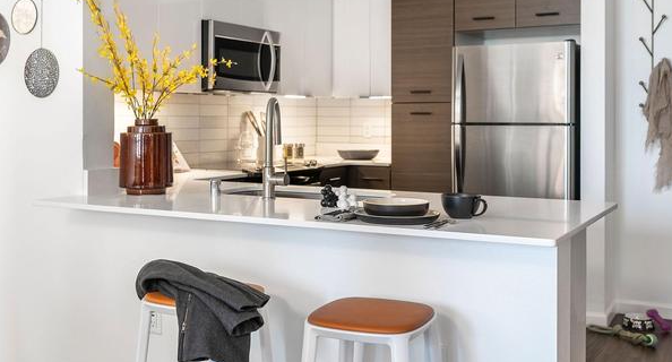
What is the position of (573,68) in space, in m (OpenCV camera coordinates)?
(1.38, -0.66, 4.80)

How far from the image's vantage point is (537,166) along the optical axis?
496 cm

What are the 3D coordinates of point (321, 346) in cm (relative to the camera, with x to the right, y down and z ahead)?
(-5, 57, 284)

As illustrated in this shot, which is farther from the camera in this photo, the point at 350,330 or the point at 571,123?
the point at 571,123

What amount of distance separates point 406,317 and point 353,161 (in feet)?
12.4

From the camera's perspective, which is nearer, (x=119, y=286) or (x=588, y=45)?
(x=119, y=286)

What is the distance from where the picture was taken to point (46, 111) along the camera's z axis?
11.2 ft

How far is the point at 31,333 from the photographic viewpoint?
3.52 meters

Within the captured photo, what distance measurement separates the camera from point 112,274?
3.28m

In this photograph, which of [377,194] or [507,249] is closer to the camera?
[507,249]

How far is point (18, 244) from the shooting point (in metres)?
3.55

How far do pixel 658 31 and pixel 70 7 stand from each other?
11.1 feet

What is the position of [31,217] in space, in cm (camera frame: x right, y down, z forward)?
(-131, 16, 351)

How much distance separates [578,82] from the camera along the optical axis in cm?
496

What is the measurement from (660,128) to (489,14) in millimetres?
1268

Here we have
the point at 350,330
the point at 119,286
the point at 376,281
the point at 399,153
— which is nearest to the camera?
the point at 350,330

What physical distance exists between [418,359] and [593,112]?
2.66m

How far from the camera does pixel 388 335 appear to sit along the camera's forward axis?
2273mm

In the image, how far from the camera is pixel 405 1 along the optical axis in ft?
18.4

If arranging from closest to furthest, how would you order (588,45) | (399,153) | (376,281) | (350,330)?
(350,330)
(376,281)
(588,45)
(399,153)

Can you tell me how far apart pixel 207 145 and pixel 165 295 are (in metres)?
3.11

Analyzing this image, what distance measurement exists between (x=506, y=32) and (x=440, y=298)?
3326 mm

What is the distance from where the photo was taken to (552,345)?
7.98ft
